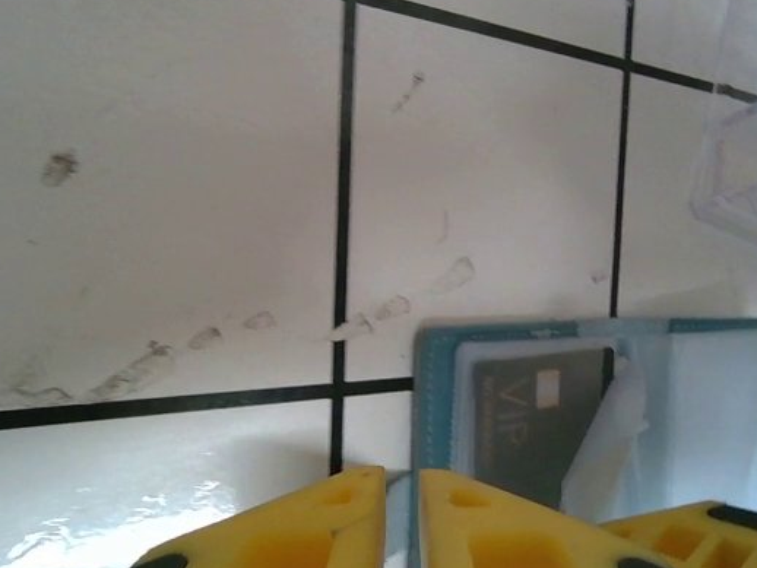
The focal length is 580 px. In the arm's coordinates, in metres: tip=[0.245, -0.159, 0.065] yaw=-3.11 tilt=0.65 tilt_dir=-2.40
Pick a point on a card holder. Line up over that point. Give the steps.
Card holder: pixel (434, 399)
Where the gripper would land: (287, 411)
Error right in the picture ≈ 0.041 m
Error up in the picture ≈ -0.001 m
Picture right, in the arm's axes = (cos(yaw), sin(yaw)) = (cos(-3.11), sin(-3.11)) = (-1.000, -0.032)
Picture up, in the arm's axes = (-sin(yaw), cos(yaw)) = (0.032, -1.000)
Move = error right × picture right + error up × picture up = 0.041 × (-1.000, -0.032) + (-0.001) × (0.032, -1.000) = (-0.041, 0.000) m
Goal = tip + move = (0.245, -0.159) + (-0.041, 0.000) = (0.204, -0.159) m
Distance to move = √((-0.041)² + 0.000²) = 0.041 m
Lined up already (within 0.02 m)? 0.041 ≥ 0.02, so no
